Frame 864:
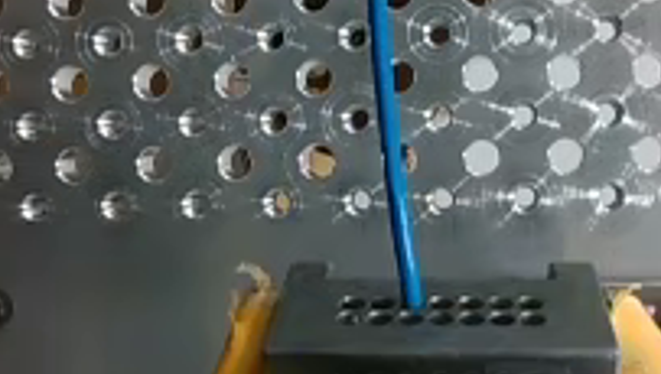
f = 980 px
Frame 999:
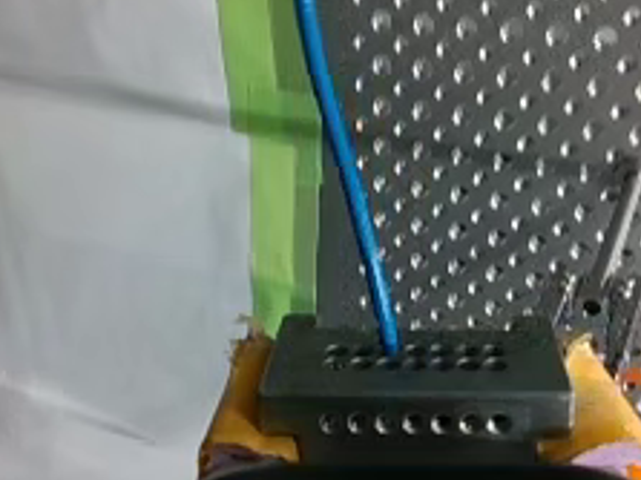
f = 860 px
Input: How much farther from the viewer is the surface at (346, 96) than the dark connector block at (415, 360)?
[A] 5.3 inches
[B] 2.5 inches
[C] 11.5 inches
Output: [C] 11.5 inches
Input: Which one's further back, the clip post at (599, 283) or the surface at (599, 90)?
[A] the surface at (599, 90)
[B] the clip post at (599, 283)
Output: [A] the surface at (599, 90)
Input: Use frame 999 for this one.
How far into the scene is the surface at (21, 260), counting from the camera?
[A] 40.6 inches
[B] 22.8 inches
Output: [B] 22.8 inches
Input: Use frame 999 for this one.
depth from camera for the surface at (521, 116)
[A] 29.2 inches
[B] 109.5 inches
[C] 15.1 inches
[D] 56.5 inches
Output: [C] 15.1 inches
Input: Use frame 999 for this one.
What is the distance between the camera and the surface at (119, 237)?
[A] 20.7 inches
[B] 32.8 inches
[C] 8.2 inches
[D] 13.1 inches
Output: [A] 20.7 inches
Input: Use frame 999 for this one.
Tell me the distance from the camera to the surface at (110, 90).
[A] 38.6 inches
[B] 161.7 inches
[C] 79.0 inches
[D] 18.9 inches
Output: [D] 18.9 inches
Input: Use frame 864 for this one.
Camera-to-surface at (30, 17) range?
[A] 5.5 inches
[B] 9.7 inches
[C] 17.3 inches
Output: [B] 9.7 inches
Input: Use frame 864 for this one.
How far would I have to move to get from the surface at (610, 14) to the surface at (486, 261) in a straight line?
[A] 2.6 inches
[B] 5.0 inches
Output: [A] 2.6 inches
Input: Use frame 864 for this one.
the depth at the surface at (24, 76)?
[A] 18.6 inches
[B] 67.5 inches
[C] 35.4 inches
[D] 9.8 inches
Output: [D] 9.8 inches
